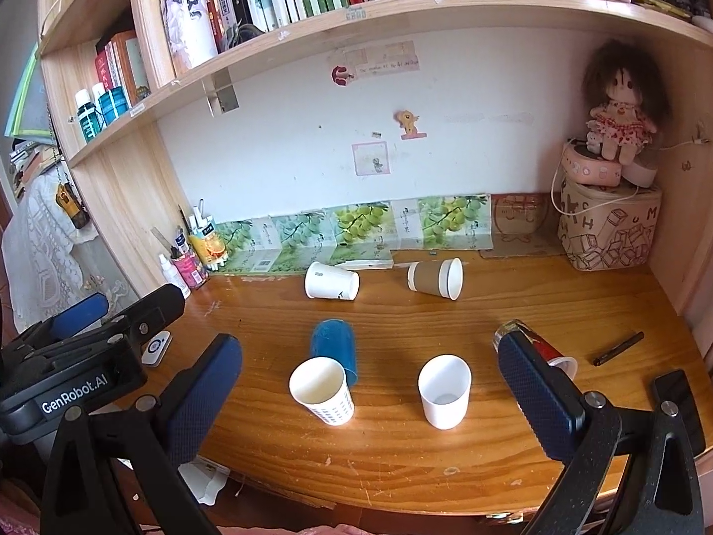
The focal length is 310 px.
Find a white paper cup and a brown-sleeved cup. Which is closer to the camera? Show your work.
White paper cup: pixel (330, 281), depth ~ 55.5 cm
Brown-sleeved cup: pixel (434, 278), depth ~ 50.3 cm
Depths: 50.3 < 55.5
Answer: brown-sleeved cup
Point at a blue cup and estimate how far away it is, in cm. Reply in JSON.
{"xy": [332, 341], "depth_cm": 42.7}
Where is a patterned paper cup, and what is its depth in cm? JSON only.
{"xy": [322, 391], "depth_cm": 38.4}
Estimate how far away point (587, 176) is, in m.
0.42
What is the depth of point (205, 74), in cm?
26.8
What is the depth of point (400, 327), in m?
0.50
